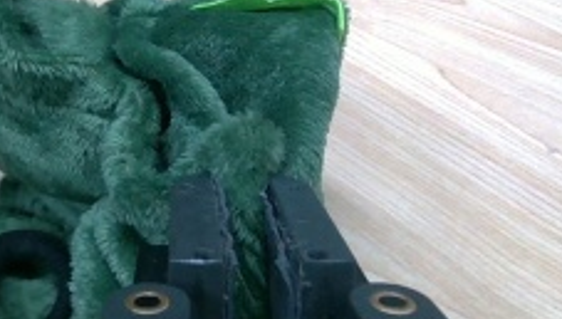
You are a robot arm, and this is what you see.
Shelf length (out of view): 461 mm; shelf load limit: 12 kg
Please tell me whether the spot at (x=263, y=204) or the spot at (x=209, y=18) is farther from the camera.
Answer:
the spot at (x=209, y=18)
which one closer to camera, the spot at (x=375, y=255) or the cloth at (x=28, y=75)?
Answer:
the cloth at (x=28, y=75)
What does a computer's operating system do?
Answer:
It manages the computer's hardware and lets other programs run on it.
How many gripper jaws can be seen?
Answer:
There are two gripper jaws.
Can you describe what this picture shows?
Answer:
A black two-jawed gripper is at a bunched-up, fuzzy dark green fabric item with a bright green strip at its top, on a pale wood-grain surface.
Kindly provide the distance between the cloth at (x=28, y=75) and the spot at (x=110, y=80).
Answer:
1.1 in
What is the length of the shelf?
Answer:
461 mm
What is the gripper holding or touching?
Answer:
Fuzzy green fabric
